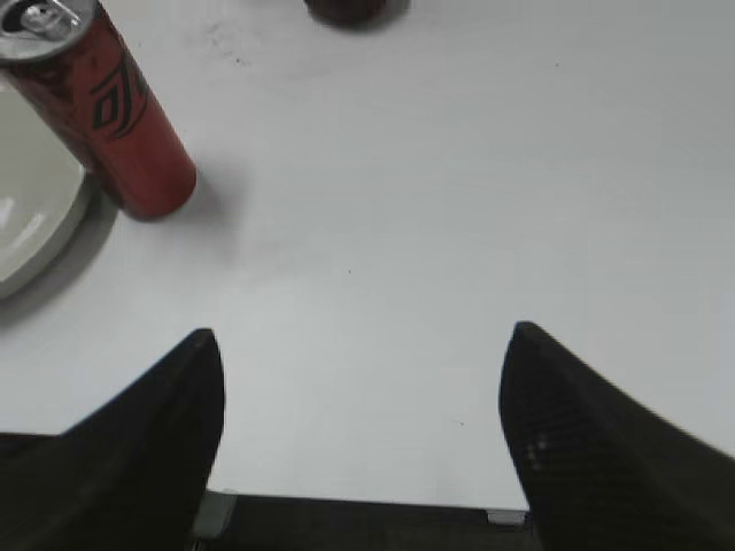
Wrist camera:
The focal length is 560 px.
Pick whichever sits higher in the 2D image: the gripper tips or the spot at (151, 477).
the gripper tips
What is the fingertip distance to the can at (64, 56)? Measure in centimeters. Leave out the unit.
22.2
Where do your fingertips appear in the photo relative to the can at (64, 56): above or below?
below
